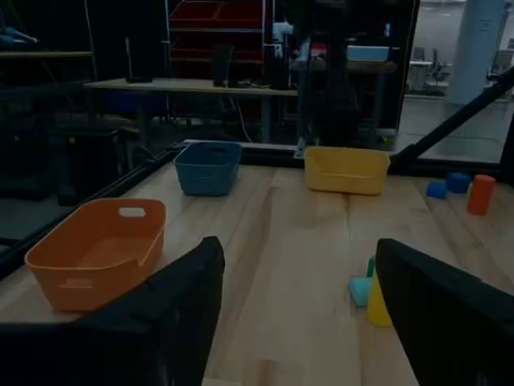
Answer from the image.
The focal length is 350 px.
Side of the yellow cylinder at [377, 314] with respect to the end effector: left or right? Right, that's it.
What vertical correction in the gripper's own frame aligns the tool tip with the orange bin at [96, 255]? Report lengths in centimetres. The up/down offset of the orange bin at [96, 255] from the tool axis, in the tool frame, is 15 cm down.
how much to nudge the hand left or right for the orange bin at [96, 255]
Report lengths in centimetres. Roughly 23 cm left.
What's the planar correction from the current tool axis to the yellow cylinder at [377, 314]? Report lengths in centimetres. It's 9 cm right and 16 cm down in the gripper's frame.
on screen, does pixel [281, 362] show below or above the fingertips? Pixel [281, 362] appears below the fingertips in the image.
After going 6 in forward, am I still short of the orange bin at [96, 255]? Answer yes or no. yes
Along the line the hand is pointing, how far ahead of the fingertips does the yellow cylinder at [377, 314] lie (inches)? 7 in.
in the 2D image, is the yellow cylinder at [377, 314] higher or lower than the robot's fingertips In the 2D image, the yellow cylinder at [377, 314] appears lower than the robot's fingertips.
